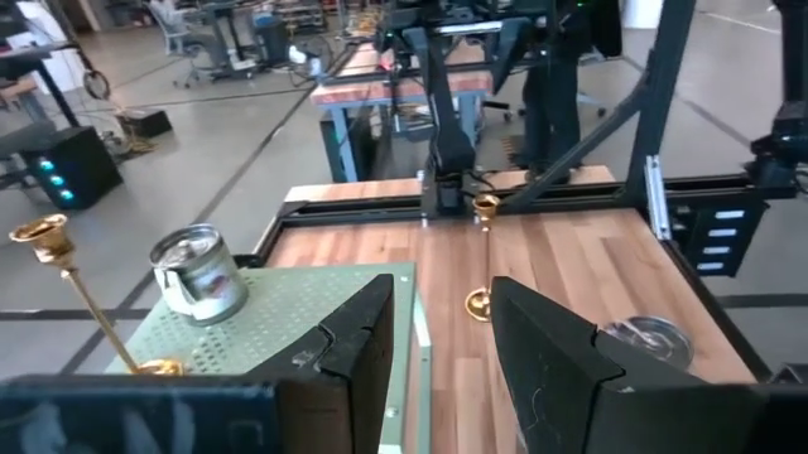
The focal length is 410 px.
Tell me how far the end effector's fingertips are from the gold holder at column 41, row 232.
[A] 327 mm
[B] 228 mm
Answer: [A]
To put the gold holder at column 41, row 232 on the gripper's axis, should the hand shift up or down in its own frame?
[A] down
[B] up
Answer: [A]
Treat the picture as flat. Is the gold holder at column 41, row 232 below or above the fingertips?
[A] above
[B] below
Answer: [A]
